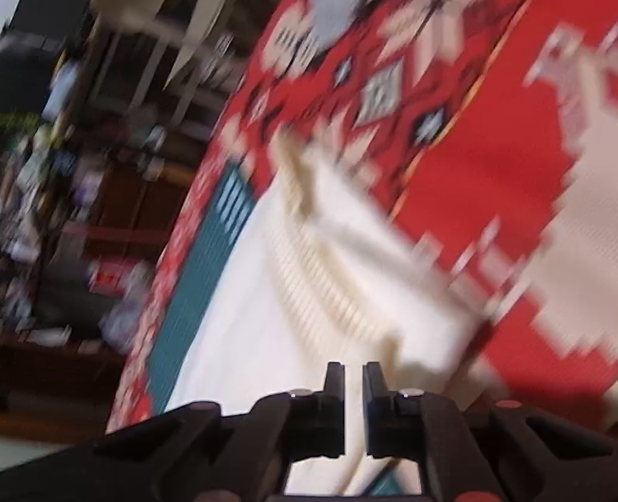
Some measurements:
Question: What's the camera depth reading for point (65,335), in centimeters? Digits only.
Answer: 213.4

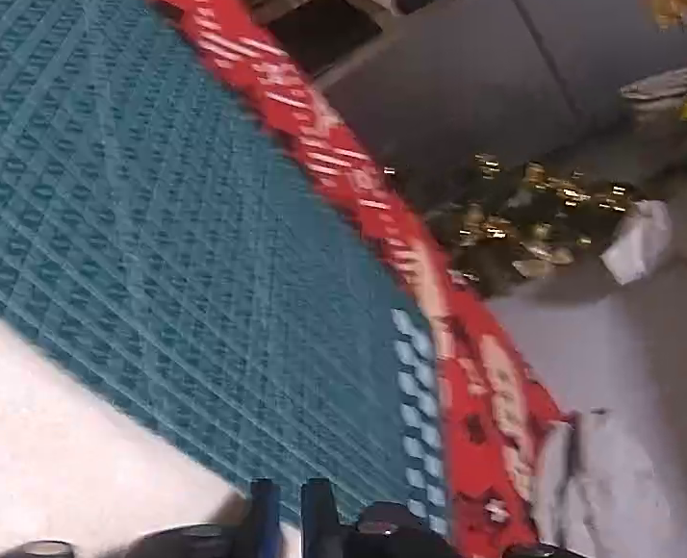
Question: What's the camera depth reading for point (199,105), in centimeters? Digits only.
Answer: 26.7

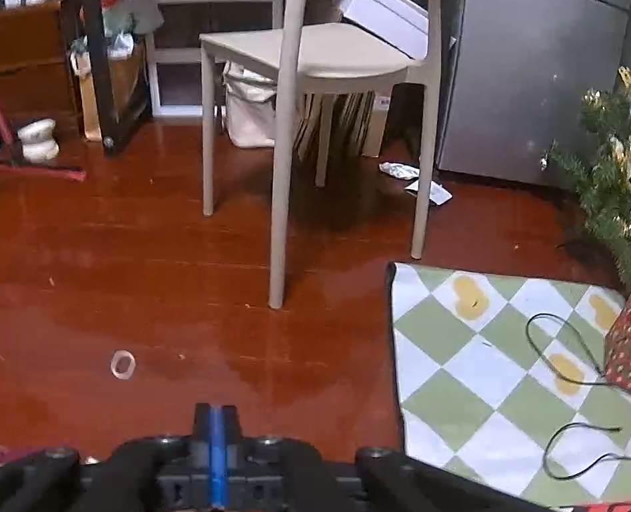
Question: What's the camera depth reading for point (60,4), in centimeters? Digits only.
Answer: 120.5

